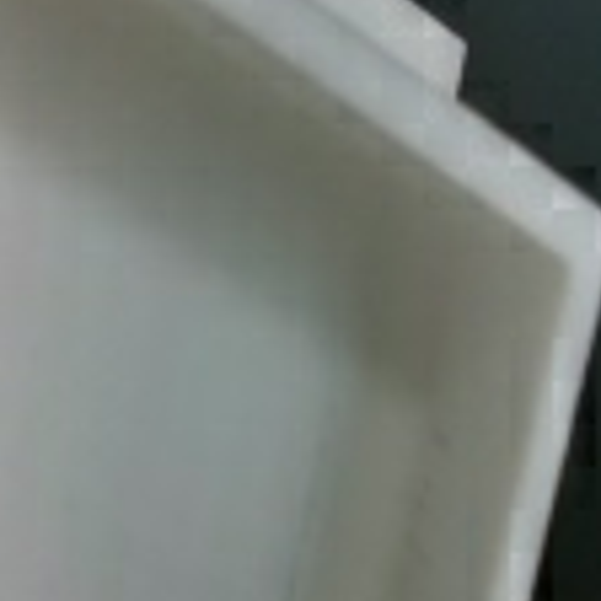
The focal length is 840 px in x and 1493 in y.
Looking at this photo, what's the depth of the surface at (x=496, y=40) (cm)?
22.2 cm.
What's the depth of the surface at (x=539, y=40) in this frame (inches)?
8.9 in.
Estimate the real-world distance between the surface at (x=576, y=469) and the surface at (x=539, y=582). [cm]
2.0 cm.
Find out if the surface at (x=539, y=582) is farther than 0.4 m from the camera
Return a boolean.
False
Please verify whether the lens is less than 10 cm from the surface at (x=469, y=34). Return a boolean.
False
